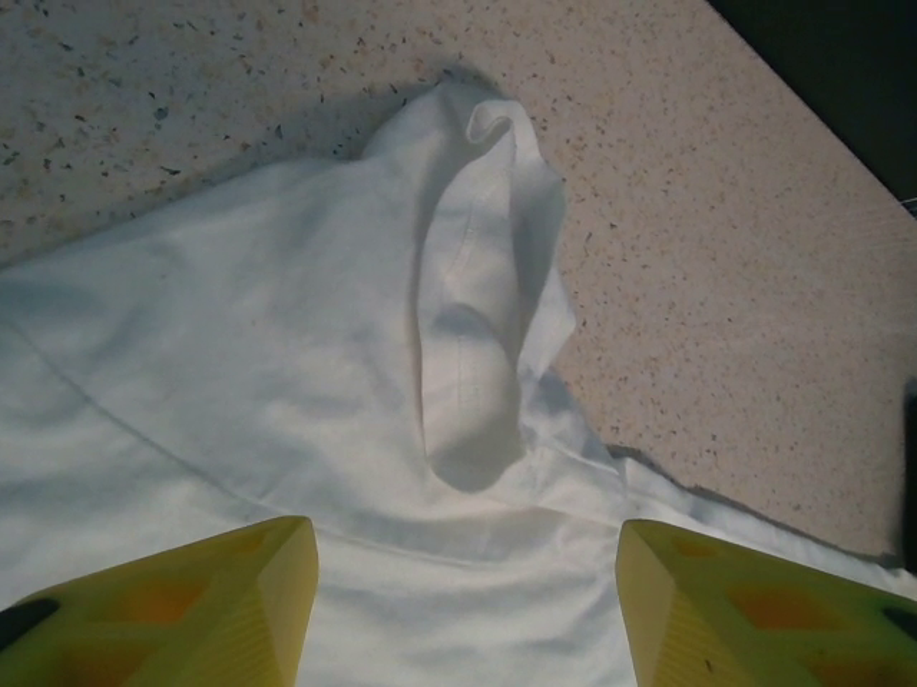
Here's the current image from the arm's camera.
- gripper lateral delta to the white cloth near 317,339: left by 49 millimetres
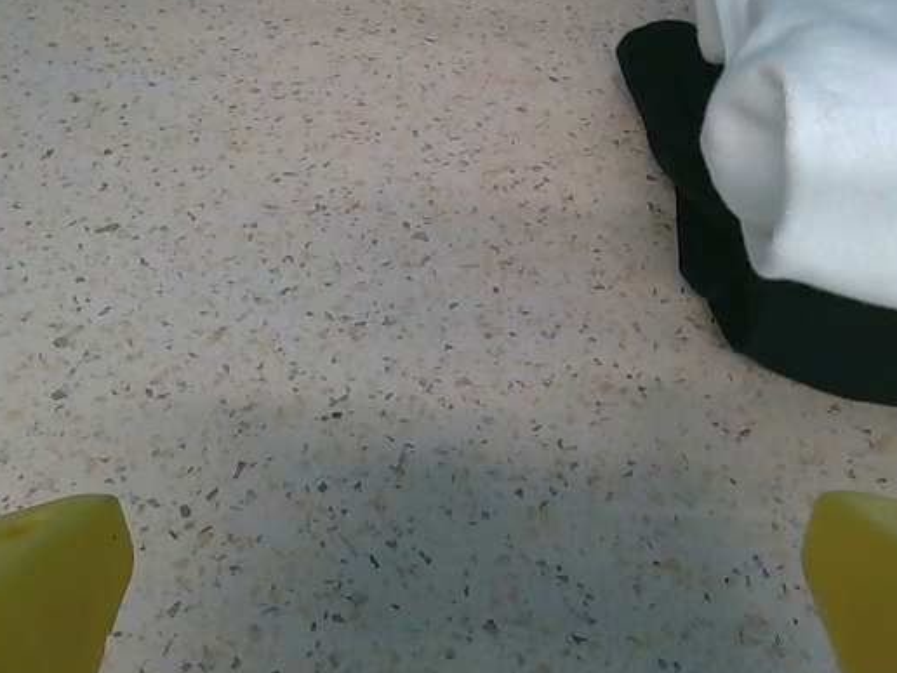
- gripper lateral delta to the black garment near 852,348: right by 92 millimetres
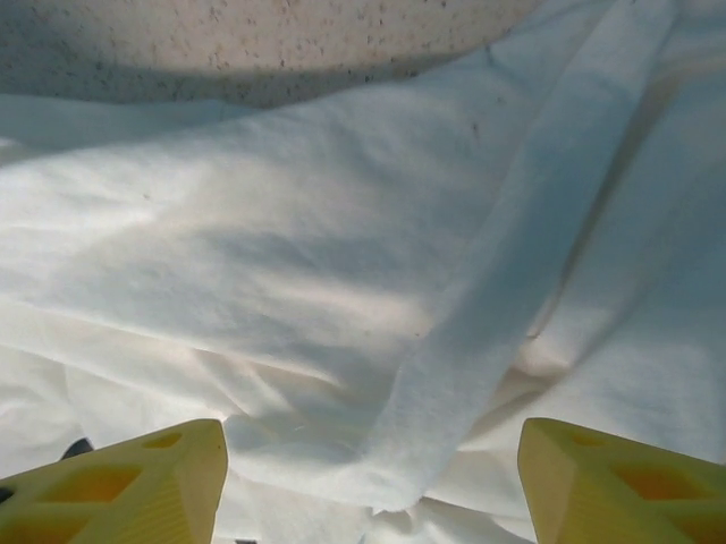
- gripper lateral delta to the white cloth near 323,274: left by 17 millimetres
